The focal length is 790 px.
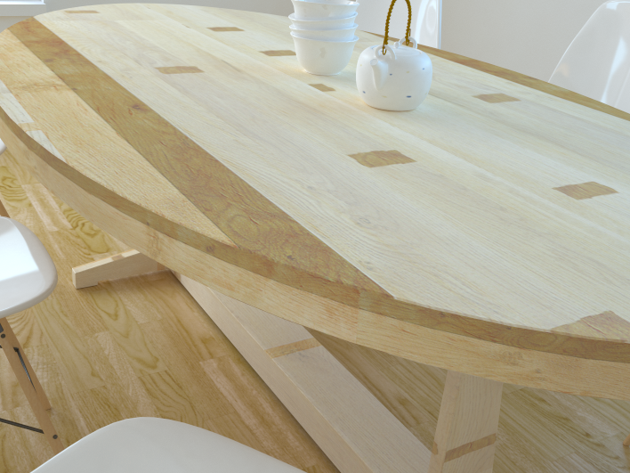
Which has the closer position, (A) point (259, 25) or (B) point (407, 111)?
(B) point (407, 111)

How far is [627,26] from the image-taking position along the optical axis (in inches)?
81.5

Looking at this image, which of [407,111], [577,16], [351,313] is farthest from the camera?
[577,16]

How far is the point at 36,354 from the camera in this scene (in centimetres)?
197

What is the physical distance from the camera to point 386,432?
1612 millimetres

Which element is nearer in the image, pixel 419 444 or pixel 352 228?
pixel 352 228

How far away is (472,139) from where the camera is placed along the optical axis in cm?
134

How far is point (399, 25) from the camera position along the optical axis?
8.82ft

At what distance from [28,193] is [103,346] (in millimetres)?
1109

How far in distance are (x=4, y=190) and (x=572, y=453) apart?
2.17 meters

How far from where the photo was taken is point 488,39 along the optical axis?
3.50 meters

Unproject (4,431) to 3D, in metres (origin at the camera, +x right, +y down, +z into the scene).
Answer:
(-0.65, 0.41, 1.71)

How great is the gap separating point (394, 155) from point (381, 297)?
1.53ft

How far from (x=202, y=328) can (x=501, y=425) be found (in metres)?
0.81

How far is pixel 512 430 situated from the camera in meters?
1.79

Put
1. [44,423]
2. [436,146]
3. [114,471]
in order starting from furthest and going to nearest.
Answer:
[44,423] → [436,146] → [114,471]

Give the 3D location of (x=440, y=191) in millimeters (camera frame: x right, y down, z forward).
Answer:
(176, -62, 1092)

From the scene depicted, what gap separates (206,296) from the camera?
215 centimetres

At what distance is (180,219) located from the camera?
95 cm

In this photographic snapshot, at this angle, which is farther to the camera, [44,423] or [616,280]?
[44,423]

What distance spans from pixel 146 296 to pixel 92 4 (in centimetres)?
189

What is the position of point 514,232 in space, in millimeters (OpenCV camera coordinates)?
(251, -5, 977)

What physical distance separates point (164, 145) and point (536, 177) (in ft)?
1.86
